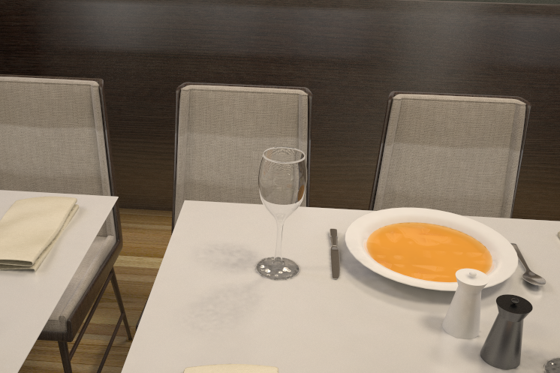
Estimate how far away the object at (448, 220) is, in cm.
128.5
